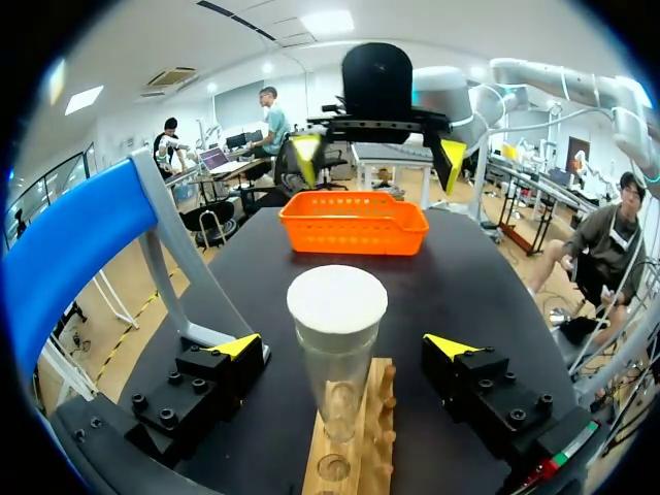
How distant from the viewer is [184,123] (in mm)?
3549

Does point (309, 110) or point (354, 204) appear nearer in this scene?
point (354, 204)

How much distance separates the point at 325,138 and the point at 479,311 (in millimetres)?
336

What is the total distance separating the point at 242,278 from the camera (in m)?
0.393

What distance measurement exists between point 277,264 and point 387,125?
1.096 feet

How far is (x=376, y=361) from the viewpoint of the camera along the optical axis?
23.6cm

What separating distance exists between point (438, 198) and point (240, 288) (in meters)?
3.181

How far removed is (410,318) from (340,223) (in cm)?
20.5

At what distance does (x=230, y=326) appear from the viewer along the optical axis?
0.702ft

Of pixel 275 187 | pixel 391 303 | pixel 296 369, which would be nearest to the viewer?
pixel 296 369

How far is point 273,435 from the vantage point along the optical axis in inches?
6.66

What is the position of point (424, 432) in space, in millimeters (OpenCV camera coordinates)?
(90, 187, 165)

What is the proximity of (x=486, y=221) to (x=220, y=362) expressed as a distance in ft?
8.586

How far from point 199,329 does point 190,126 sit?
605.6cm

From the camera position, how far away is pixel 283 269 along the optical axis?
413 mm

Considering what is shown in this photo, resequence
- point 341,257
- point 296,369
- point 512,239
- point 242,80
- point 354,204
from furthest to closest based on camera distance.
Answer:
point 242,80 → point 512,239 → point 354,204 → point 341,257 → point 296,369

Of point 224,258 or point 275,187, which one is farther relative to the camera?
point 275,187

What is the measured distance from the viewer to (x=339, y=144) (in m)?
3.355

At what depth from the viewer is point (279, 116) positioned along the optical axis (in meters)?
1.961

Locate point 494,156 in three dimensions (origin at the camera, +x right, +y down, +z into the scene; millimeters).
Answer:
(3279, -2160, 3434)

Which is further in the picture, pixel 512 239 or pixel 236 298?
pixel 512 239

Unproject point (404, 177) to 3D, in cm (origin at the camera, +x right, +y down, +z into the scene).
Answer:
(121.9, -151.1, 383.2)

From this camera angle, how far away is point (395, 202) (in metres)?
0.498
